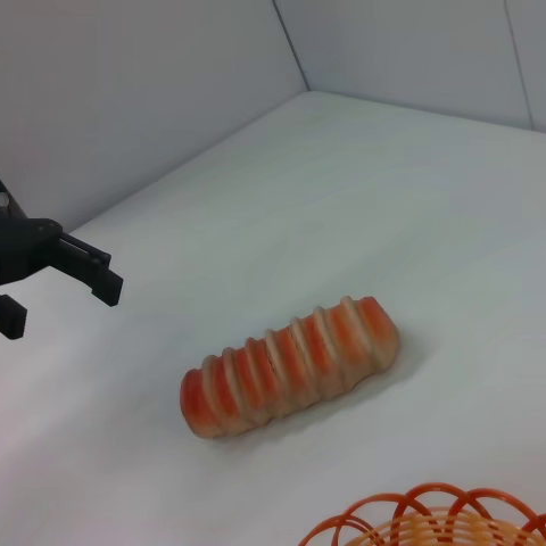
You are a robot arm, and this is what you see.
**Question:** Please check if the bread's width goes beyond 9 centimetres. Return a boolean.
**Answer:** False

**Question:** What is the true length of the bread, not its size in pixels in cm?
**Answer:** ~14.1 centimetres

